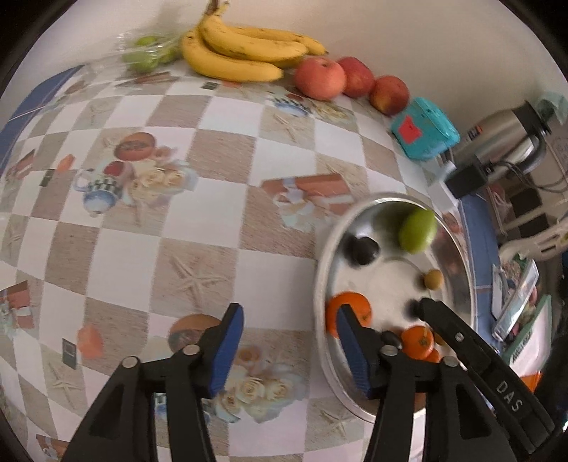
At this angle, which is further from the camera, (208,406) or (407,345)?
(407,345)

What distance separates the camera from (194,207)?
6.77 inches

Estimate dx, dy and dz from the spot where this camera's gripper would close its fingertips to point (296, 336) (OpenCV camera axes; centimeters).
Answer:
(0.7, 3.5, 3.6)

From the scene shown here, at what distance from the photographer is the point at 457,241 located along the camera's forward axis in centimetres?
21.8

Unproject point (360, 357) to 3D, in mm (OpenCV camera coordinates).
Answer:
(29, 42, 75)

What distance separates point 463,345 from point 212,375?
0.138m

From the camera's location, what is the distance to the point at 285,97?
0.789 feet

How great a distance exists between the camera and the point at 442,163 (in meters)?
0.332

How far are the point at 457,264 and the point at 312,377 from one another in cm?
22.6

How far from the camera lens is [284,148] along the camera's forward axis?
214 millimetres

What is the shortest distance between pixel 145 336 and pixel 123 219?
0.101 metres

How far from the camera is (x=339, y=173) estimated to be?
226 mm

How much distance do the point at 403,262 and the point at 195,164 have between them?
0.239m

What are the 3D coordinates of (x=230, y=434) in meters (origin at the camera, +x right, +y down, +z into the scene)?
(-0.046, 0.150, 0.126)

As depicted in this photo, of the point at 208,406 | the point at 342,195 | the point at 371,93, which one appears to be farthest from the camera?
the point at 371,93

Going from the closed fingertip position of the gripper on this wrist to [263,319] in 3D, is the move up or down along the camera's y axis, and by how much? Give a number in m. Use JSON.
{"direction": "down", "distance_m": 0.019}

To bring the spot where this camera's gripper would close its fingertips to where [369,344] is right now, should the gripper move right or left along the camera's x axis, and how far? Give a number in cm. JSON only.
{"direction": "right", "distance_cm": 3.4}

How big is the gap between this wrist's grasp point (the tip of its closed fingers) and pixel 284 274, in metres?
0.050

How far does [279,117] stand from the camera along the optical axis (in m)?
0.225

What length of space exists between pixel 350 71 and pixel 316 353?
0.383m

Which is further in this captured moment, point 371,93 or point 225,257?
point 371,93

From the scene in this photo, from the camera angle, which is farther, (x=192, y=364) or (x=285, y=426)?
(x=285, y=426)

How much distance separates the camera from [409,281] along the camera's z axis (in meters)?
0.217

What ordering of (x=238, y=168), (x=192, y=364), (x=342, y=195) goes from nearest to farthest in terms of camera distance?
(x=192, y=364)
(x=238, y=168)
(x=342, y=195)

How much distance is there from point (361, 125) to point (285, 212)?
200 mm

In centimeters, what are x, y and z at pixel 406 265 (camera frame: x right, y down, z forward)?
(13.5, 1.7, 22.1)

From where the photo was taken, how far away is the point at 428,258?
0.763ft
